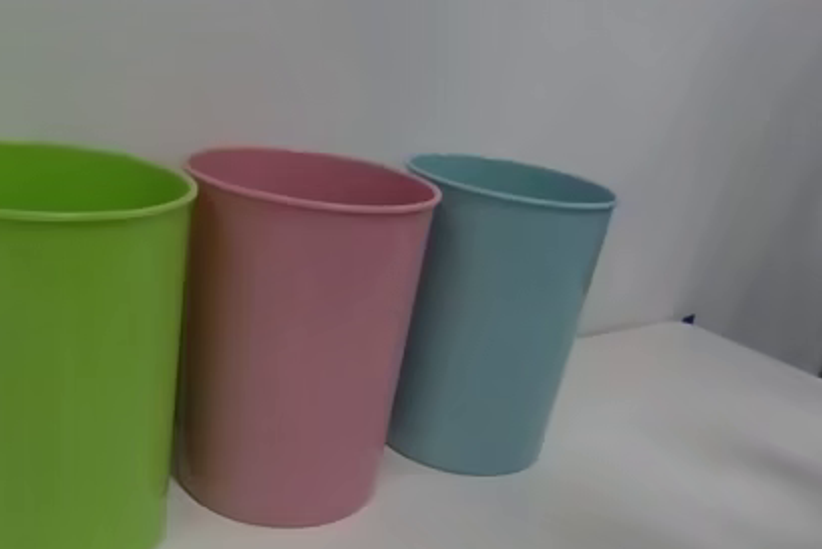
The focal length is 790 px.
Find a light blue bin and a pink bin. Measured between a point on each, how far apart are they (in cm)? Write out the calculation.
Light blue bin: at (507, 272), depth ≈ 56.8 cm
Pink bin: at (300, 304), depth ≈ 46.7 cm
Gap in the image plane ≈ 14.6 cm
Depth gap = 56.8 - 46.7 = 10.1 cm
Straight-line distance = √(gap in the image plane² + depth gap²) = √(14.6² + 10.1²) = 17.8 cm
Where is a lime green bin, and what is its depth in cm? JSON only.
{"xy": [31, 340], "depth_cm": 38.3}
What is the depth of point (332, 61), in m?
0.611
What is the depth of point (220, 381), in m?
0.504
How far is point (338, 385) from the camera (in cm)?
50.1
